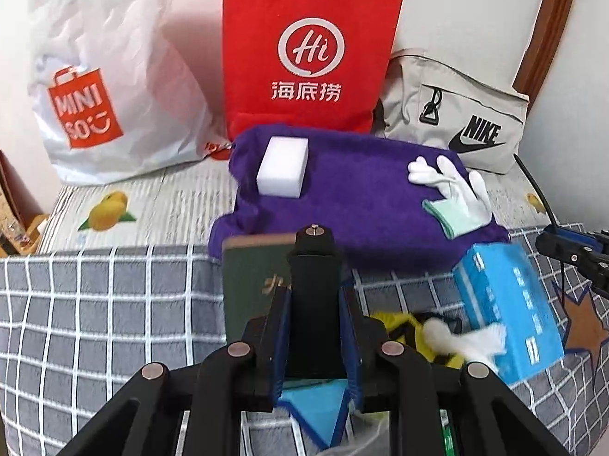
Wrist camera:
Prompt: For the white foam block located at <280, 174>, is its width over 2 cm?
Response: yes

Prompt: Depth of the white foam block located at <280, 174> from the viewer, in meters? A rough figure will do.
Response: Close to 0.32 m.

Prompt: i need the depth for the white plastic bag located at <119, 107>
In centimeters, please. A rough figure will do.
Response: Around 23 cm.

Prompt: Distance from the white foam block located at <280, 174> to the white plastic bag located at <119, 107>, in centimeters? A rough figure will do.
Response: Around 20 cm.

